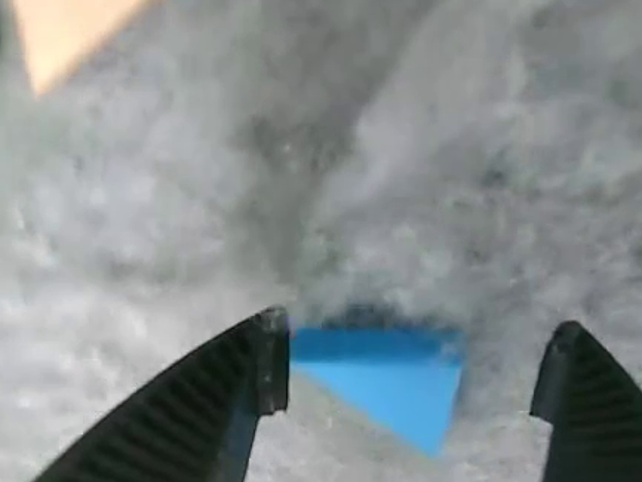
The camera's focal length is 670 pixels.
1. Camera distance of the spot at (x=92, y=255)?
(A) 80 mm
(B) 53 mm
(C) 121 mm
C
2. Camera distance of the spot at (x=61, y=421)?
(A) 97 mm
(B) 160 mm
B
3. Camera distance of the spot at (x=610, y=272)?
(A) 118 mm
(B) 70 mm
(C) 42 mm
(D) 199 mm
A
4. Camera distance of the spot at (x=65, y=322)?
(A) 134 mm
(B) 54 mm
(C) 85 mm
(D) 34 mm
A
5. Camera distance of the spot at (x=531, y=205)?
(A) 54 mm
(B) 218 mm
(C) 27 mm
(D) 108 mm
D
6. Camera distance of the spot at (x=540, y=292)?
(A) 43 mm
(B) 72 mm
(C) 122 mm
C
